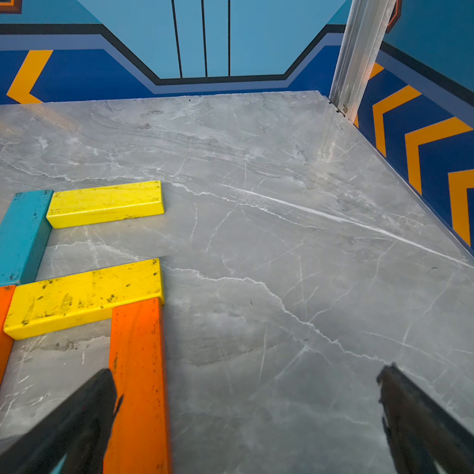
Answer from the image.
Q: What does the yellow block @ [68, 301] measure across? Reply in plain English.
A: Around 3.2 cm across.
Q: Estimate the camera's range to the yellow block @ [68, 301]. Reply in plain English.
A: Estimated at 16.7 cm.
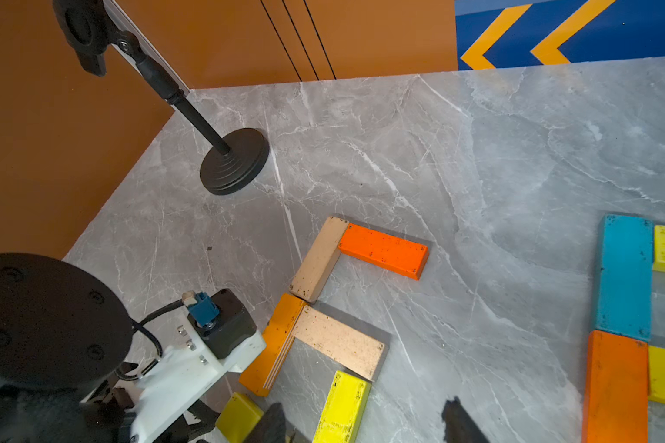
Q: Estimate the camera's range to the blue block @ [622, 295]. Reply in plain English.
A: Estimated at 20.5 cm.
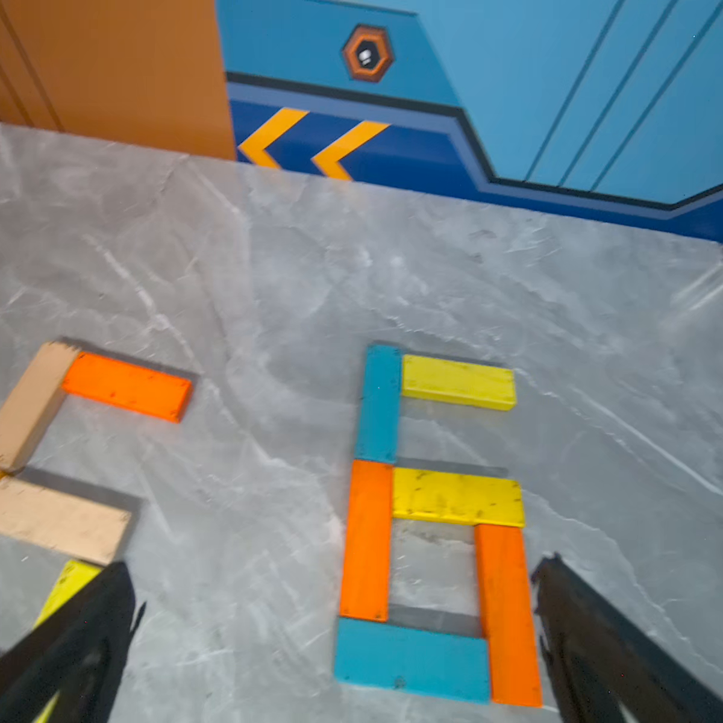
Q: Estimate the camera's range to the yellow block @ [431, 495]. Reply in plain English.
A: Estimated at 28.0 cm.
